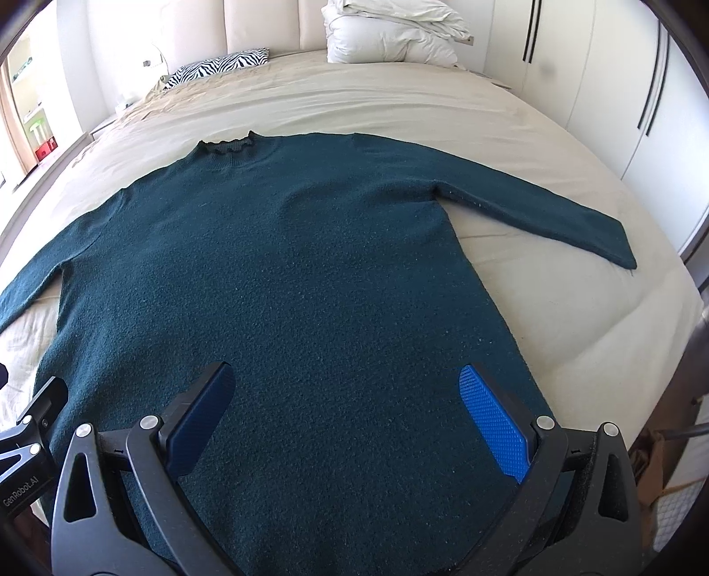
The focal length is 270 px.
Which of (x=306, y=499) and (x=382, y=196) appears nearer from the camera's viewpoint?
(x=306, y=499)

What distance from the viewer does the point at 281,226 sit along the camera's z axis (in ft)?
0.87

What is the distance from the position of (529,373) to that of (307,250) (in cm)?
21.4

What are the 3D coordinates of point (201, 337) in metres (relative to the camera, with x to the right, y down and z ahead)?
(-0.114, 0.041, 0.192)

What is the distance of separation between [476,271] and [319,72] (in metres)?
0.94

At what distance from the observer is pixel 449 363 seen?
0.18 meters

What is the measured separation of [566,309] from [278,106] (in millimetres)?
657

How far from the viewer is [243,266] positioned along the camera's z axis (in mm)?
234

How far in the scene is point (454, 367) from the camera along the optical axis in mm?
175

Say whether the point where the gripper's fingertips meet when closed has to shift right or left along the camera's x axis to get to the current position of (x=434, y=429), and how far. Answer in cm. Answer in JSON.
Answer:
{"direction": "right", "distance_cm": 5.4}

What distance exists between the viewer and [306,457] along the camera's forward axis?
14.2 cm

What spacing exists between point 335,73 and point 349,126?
0.56 meters

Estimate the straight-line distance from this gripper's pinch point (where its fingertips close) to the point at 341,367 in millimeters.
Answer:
52

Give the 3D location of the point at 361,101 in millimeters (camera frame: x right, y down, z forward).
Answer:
(32, -418, 526)

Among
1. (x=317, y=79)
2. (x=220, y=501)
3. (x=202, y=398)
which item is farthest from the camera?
(x=317, y=79)

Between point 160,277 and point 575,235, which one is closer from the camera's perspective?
point 160,277

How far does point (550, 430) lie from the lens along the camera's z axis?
57 millimetres

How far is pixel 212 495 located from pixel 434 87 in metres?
0.96

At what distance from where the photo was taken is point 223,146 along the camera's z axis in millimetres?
381

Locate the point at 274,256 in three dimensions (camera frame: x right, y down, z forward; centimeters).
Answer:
(-6.6, -2.6, 24.1)

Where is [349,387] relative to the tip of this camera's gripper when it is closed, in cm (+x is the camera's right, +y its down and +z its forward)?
(0.0, 3.0, 4.0)

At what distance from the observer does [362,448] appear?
145 millimetres

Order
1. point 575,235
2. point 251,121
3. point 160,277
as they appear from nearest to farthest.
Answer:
point 160,277 < point 575,235 < point 251,121

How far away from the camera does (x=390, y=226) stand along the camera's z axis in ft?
0.86

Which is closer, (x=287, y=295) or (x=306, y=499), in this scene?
(x=306, y=499)

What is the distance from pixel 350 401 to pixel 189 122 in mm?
726

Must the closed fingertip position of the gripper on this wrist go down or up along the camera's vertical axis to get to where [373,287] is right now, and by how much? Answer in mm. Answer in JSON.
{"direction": "up", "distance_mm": 35}
